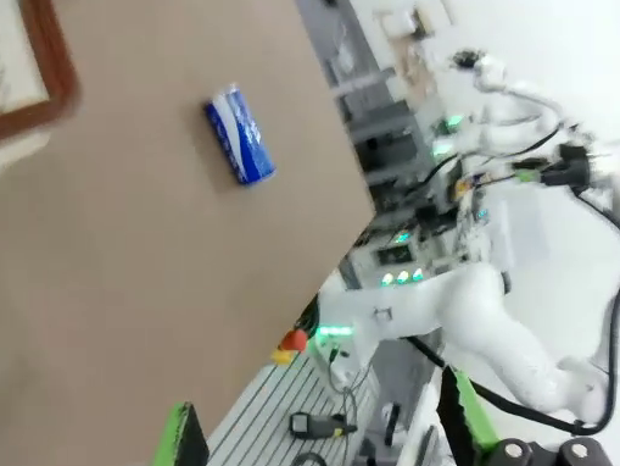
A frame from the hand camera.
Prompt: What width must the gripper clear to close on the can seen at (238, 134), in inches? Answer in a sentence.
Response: The width of the can seen at (238, 134) is 2.1 in.

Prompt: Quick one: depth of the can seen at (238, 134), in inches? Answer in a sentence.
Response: The range from the camera to the can seen at (238, 134) is 22.0 in.

